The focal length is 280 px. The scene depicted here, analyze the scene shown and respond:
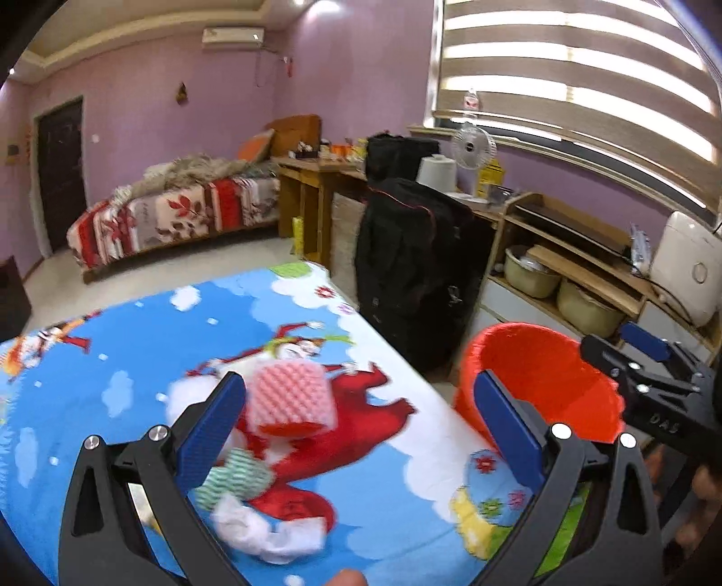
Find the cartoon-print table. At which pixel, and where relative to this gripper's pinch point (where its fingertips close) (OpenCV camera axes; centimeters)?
(135,343), offset (-35.3, 3.9, 19.9)

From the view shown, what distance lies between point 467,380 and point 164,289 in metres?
1.905

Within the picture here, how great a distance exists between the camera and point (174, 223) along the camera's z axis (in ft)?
5.704

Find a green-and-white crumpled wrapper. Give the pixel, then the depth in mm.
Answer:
(234, 480), 176 mm

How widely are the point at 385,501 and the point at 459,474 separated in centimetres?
8.0

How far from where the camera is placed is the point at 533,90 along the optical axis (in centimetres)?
72.7

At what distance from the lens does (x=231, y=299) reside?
45.5 cm

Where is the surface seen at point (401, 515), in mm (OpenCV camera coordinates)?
(37, 194, 187)

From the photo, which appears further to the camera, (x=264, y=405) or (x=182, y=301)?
(x=182, y=301)

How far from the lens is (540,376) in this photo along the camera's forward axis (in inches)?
15.62

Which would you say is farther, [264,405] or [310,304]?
[310,304]

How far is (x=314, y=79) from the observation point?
195.7cm

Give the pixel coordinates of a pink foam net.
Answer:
(293, 399)

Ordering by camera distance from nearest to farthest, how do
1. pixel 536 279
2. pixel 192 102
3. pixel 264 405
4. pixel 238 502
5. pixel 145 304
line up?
pixel 238 502
pixel 264 405
pixel 145 304
pixel 536 279
pixel 192 102

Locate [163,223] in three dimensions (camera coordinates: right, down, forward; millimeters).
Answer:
(-1499, -557, 1689)

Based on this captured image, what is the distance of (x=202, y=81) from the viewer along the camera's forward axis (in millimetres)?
2203

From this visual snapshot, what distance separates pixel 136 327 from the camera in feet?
1.177

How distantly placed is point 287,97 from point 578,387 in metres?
3.450

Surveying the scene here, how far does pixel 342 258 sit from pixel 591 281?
1.251 m

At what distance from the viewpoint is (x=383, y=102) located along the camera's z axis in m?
1.405
